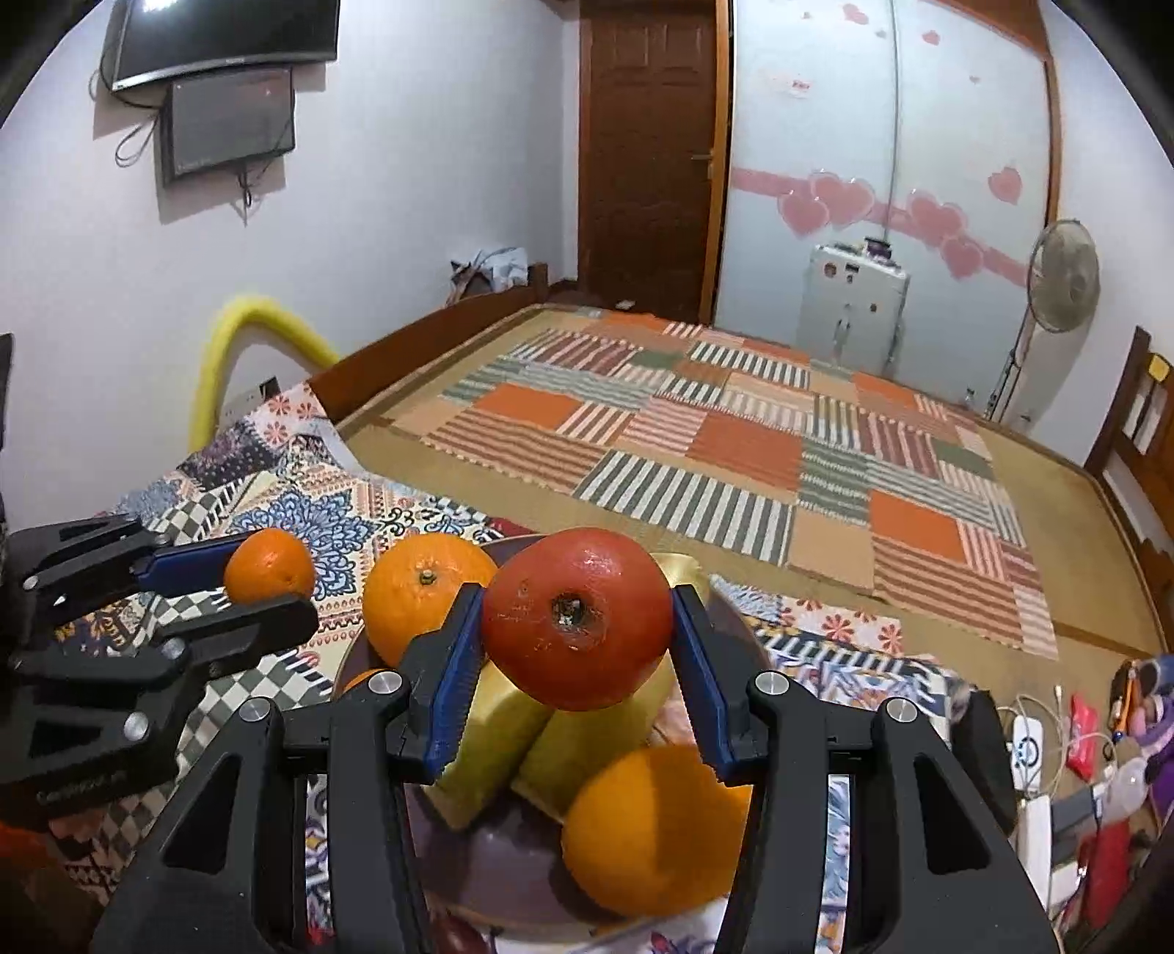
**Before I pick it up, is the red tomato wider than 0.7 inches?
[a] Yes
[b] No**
[a] Yes

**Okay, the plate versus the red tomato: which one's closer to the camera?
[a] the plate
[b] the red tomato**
[b] the red tomato

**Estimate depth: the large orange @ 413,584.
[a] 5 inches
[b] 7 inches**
[b] 7 inches

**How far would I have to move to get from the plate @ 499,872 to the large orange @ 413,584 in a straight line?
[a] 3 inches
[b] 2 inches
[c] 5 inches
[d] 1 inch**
[c] 5 inches

